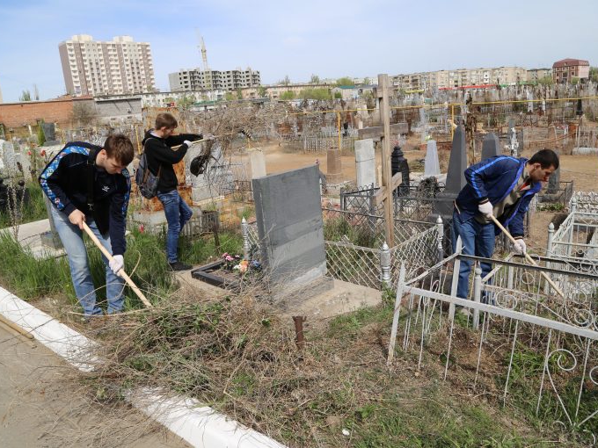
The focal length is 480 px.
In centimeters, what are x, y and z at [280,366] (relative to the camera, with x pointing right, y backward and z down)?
(-11, -281, 84)

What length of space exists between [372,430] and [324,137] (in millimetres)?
22150

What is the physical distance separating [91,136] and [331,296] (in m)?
20.8

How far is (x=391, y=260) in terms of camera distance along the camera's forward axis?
17.2 ft

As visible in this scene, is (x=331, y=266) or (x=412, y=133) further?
(x=412, y=133)

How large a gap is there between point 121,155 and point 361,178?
7.32m

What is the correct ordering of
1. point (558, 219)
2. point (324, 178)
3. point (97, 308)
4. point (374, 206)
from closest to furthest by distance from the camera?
point (97, 308) → point (374, 206) → point (558, 219) → point (324, 178)

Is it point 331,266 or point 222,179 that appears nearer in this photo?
point 331,266

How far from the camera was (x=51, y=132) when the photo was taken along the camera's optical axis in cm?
1968

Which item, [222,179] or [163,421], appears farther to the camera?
[222,179]

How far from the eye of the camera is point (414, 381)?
2969mm

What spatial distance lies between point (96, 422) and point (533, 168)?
3.68 metres

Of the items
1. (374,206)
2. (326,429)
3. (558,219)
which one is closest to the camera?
(326,429)

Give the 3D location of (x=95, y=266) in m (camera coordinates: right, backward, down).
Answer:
(-2.04, -4.77, 0.43)

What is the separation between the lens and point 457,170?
683cm

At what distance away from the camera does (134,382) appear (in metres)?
2.81

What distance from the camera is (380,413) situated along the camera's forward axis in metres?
2.57

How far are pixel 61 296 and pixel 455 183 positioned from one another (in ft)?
17.2

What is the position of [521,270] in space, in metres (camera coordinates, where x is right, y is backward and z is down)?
(1.83, -3.95, 0.39)

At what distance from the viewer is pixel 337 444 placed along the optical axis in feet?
7.73

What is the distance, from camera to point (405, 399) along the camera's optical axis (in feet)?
8.90

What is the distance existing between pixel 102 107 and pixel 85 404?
50972mm

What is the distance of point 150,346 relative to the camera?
9.82 ft
